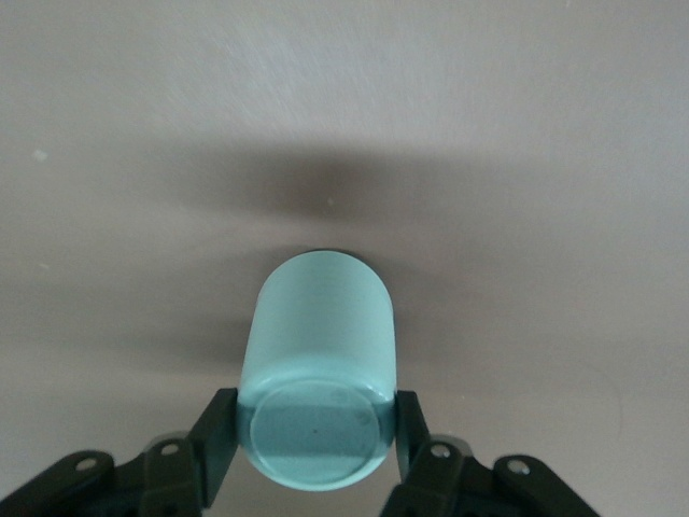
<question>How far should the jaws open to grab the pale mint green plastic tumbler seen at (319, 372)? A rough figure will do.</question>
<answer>5 centimetres.</answer>
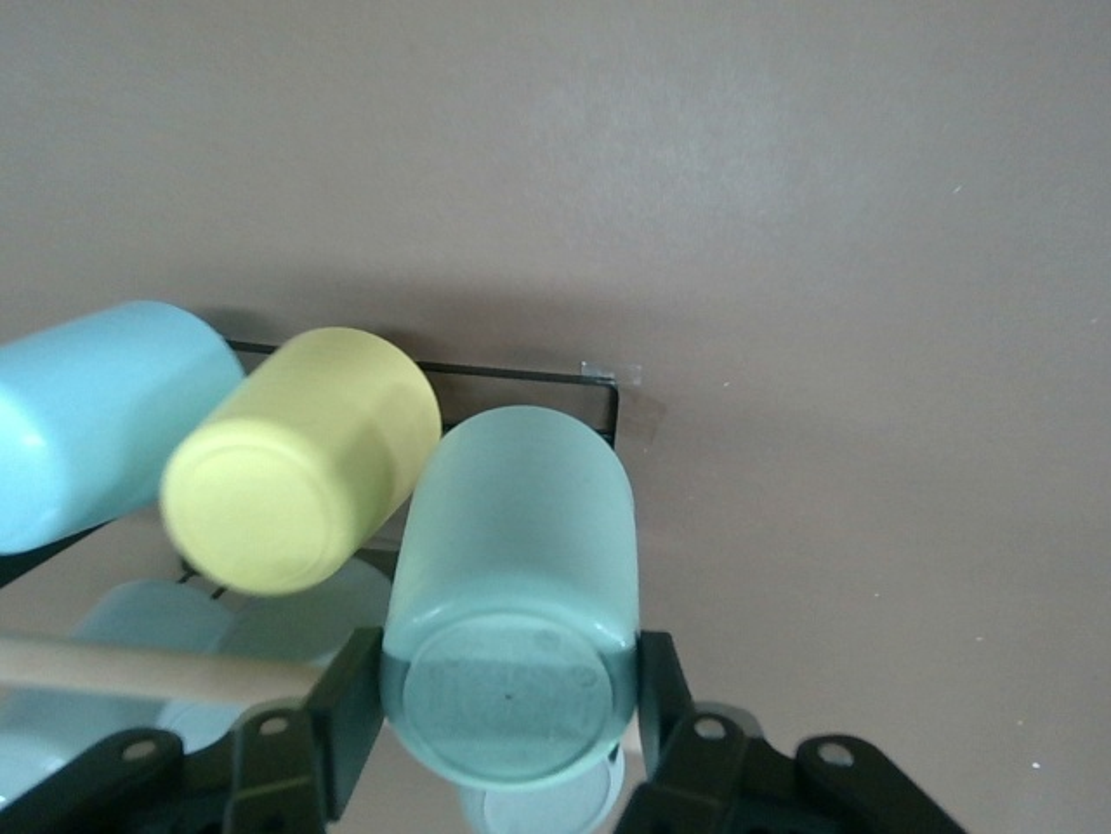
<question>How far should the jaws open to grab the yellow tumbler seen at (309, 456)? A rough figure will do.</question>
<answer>6 centimetres.</answer>
